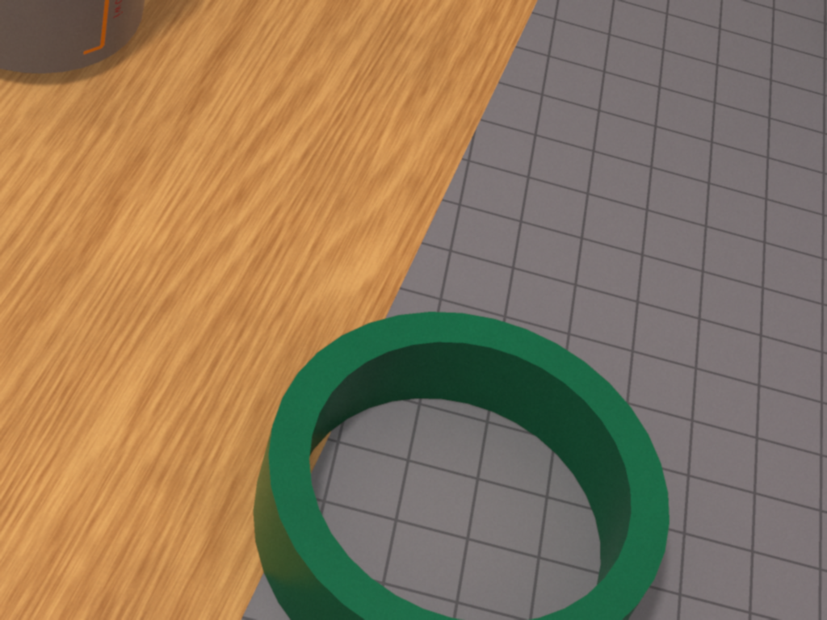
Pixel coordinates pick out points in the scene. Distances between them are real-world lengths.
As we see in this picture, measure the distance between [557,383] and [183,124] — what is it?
13.4 cm

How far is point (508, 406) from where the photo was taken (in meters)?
0.434

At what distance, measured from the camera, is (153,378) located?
422 millimetres

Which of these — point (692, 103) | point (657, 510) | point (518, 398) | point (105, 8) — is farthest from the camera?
point (692, 103)

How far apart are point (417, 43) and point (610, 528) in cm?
17.6

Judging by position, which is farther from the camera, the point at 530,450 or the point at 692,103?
the point at 692,103

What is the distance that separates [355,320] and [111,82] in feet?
0.334

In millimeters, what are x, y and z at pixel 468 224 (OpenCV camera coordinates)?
(15, -24, 477)

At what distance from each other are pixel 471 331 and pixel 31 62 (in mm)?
144

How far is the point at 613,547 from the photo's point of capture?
0.406 m

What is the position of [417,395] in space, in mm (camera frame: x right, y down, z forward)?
(1, 22, 434)

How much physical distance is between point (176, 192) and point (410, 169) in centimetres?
6.8

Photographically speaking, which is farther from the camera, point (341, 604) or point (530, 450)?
point (530, 450)

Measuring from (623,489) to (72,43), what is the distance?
0.191 m

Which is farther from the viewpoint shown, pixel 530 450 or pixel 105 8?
pixel 105 8

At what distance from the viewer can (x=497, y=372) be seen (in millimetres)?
426

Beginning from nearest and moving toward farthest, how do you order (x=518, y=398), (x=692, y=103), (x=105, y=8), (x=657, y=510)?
(x=657, y=510) → (x=518, y=398) → (x=105, y=8) → (x=692, y=103)

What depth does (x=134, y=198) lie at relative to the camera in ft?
1.496

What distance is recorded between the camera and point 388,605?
369 mm

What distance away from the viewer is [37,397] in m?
0.411

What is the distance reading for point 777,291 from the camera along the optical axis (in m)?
0.487

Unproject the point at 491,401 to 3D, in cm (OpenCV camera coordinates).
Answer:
(2.0, 2.3, 43.5)

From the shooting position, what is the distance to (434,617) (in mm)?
369
